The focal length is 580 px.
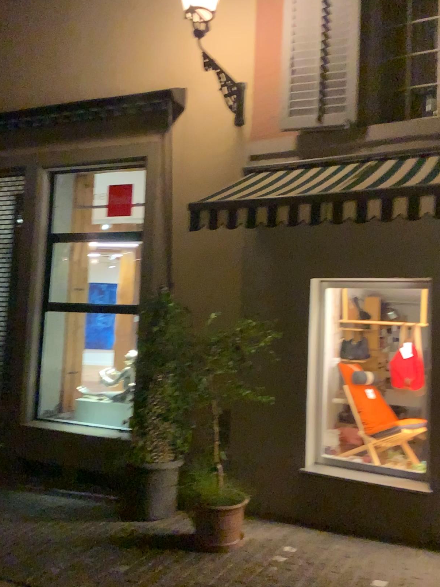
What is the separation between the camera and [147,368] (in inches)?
189

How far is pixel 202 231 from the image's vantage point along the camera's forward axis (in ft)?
15.3

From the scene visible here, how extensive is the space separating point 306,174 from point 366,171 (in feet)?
1.60

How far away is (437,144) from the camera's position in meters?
4.83

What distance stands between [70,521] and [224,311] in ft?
7.35

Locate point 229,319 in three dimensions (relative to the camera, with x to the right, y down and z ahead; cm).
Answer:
(8, 21, 472)

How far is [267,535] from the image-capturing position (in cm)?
484

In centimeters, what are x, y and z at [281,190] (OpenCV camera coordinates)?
(46, -76, 430)

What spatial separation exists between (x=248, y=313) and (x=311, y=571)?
6.32 feet

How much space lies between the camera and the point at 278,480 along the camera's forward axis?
501 centimetres

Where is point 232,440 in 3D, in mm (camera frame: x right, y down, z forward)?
(107, 1253, 5023)

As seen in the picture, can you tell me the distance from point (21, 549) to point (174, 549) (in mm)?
1175

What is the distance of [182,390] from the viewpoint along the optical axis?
14.9 feet

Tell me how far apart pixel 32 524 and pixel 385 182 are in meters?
3.99

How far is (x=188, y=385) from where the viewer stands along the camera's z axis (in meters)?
4.53

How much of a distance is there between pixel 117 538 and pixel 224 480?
959 millimetres

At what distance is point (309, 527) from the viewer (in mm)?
5008

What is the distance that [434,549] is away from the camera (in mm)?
4651
